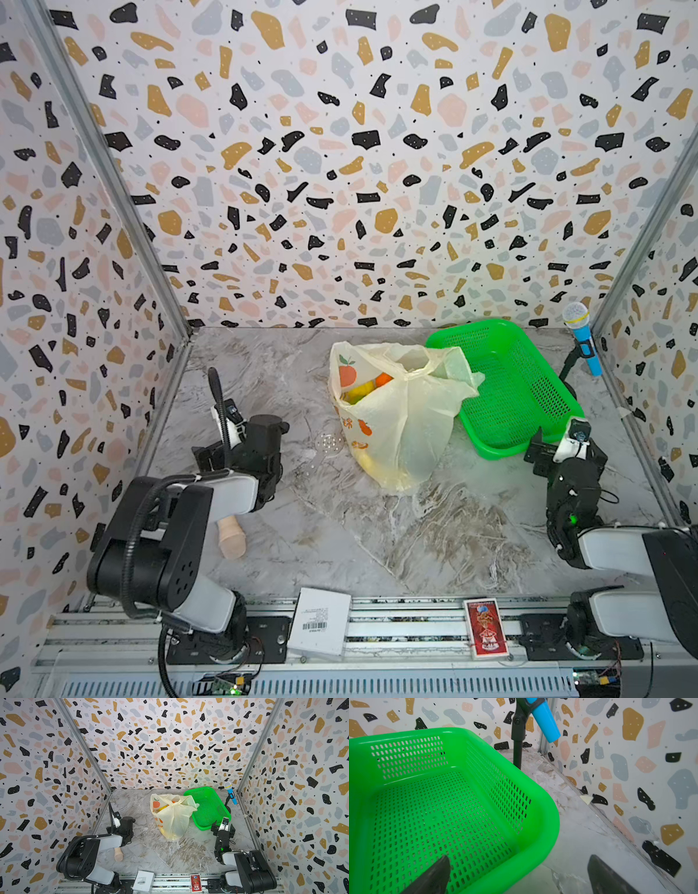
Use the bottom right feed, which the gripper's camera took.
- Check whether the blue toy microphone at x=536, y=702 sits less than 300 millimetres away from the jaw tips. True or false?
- true
